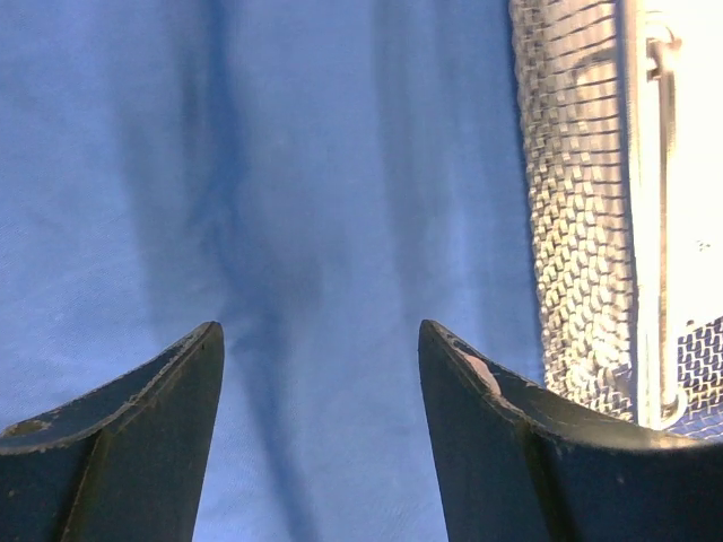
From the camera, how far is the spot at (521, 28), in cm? 17.8
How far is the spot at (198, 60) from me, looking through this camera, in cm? 16.4
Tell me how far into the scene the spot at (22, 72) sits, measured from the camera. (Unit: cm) 15.1
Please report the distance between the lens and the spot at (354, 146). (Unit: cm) 18.4
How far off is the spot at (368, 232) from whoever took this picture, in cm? 19.3
